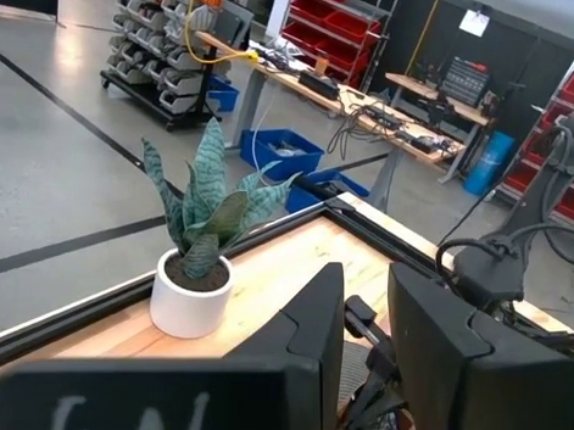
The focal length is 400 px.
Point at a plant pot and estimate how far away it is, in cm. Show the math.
Pixel: (185, 312)
Edges: (152, 287), (225, 302)
Size in the image = sqrt((225 - 152)^2 + (302 - 287)^2) = 75 px
True size: about 8.8 cm
Depth = focal length * true size / size in the image = 400 * 8.8 / 75 = 46.9 cm
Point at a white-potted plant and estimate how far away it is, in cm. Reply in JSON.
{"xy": [221, 208], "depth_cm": 38.3}
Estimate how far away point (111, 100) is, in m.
3.107
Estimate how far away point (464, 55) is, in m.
4.486
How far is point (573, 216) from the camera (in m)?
3.946
